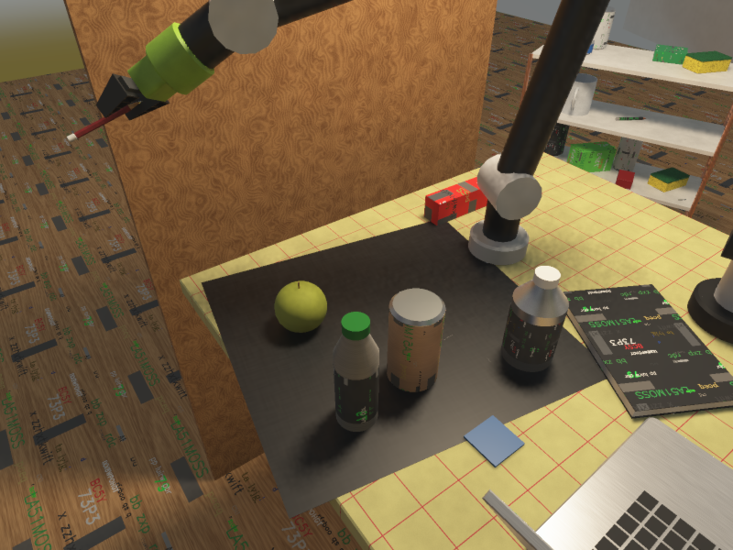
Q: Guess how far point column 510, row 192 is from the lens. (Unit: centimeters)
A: 80.6 cm
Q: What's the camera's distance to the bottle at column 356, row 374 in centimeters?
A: 56.9 cm
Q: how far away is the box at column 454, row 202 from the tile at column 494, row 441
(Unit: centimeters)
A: 48.0 cm
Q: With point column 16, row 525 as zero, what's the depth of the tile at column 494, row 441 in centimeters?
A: -75.5 cm
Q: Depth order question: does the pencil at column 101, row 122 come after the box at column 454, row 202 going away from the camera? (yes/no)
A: No
